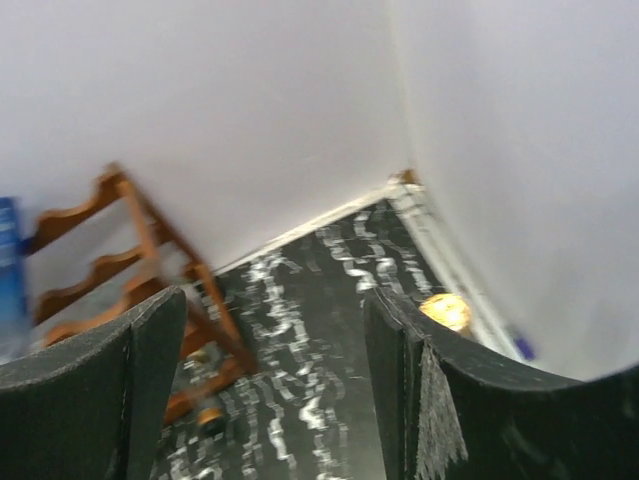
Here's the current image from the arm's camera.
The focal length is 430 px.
The z-distance from the camera to the surface at <312, 38> is 544 millimeters.
Taking depth into account, the surface at <582, 298> and the surface at <428, 367> are 355 millimeters apart.
The camera depth at the surface at <179, 200> is 652 millimeters.
